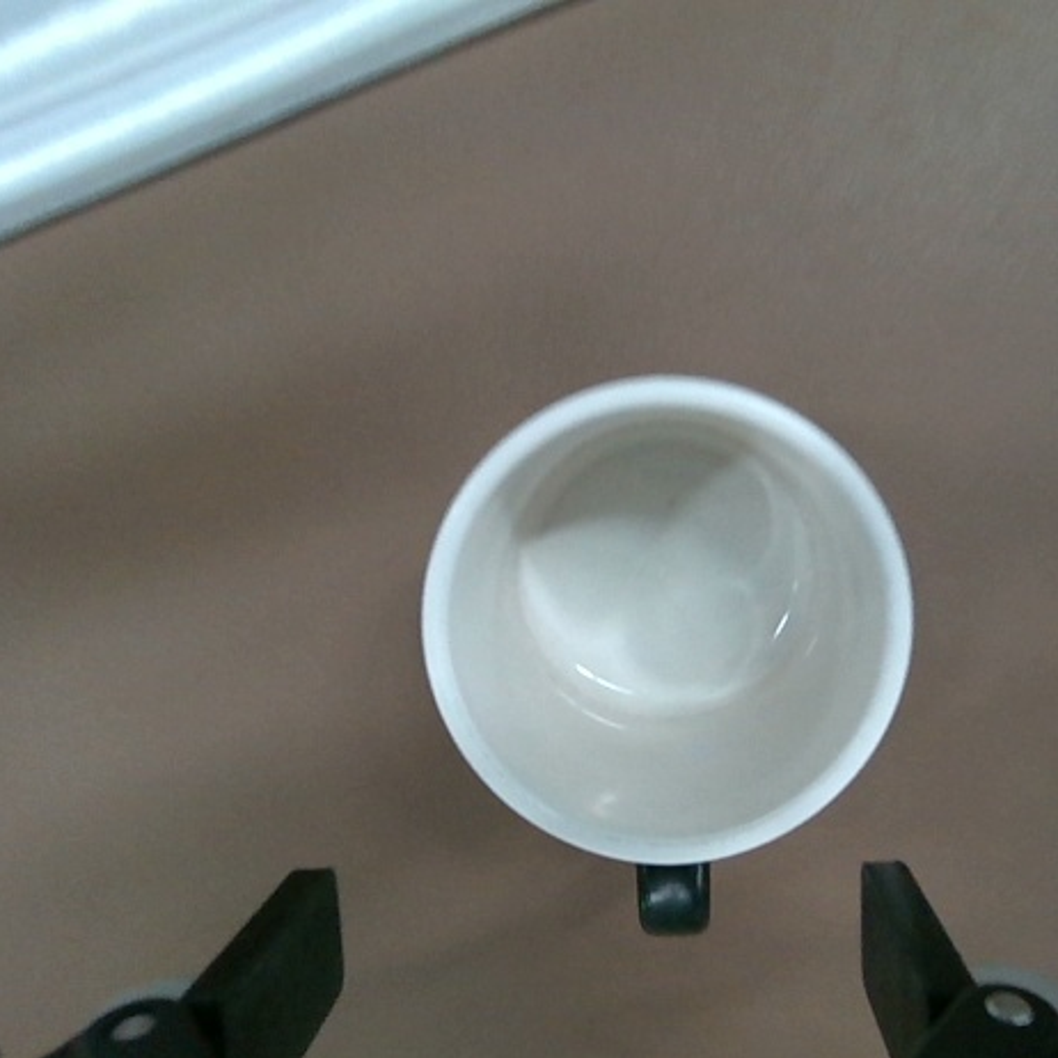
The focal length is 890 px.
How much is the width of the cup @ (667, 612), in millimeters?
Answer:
112 millimeters
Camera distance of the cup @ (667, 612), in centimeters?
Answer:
24.0 centimeters
